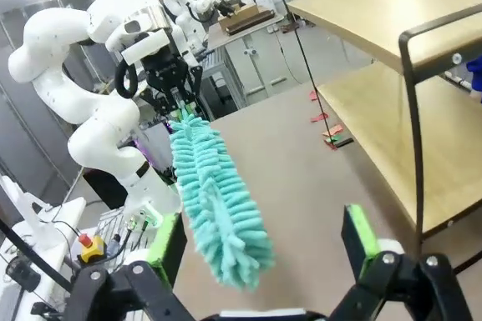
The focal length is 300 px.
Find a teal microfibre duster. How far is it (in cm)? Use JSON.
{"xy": [230, 238], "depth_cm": 24.4}
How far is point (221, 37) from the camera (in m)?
2.273
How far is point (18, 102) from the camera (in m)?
3.406
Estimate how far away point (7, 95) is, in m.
3.182
